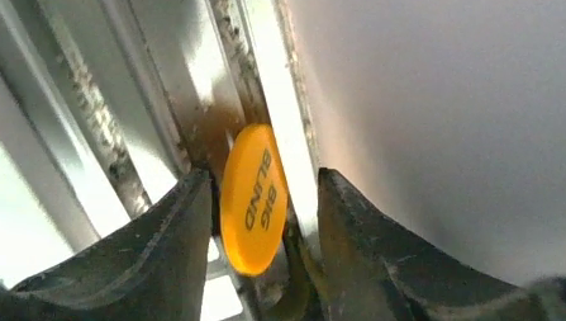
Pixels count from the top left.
Need the closer of the orange button near <252, 199> and the point at <408, 279> to the camera. Return JSON.
=> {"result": "point at <408, 279>"}
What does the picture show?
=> Two dark gripper fingers are on either side of an orange disc marked "BIG BLIND", which sits among shiny metallic strips or channels.
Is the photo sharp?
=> No, it's rather blurry.
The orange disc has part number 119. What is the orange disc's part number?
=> The orange disc's part number is 119.
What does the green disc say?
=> The disc is orange, not green, and it reads "BIG BLIND".
